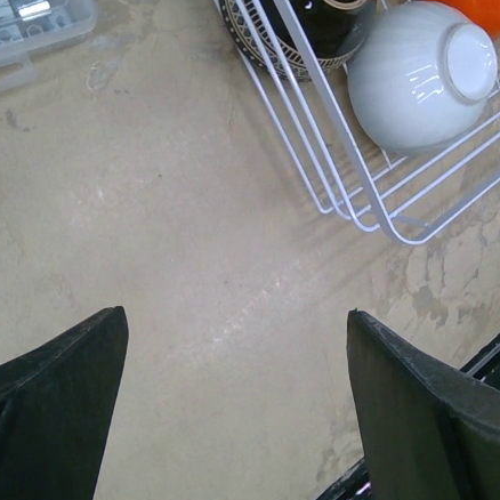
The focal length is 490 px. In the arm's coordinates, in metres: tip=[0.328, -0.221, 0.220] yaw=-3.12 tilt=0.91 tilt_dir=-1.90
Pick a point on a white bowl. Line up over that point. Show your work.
White bowl: pixel (422, 69)
Where the gripper would land: (126, 271)
Offset right in the picture: about 0.186 m
Offset up in the picture: about 0.140 m
Picture right, in the arm's axes = (cos(yaw), sin(yaw)) = (cos(-3.12), sin(-3.12)) = (-1.000, -0.022)
Picture up, in the arm's axes = (-sin(yaw), cos(yaw)) = (0.022, -1.000)
Move = offset right * picture right + offset up * picture up = 0.186 * (-1.000, -0.022) + 0.140 * (0.022, -1.000) = (-0.183, -0.144) m
New position = tip + move = (0.328, -0.221) + (-0.183, -0.144) = (0.145, -0.365) m
Distance to move = sqrt((-0.183)^2 + (-0.144)^2) = 0.233 m
Lined up to begin with (within 0.02 m)? 0.233 >= 0.02, so no
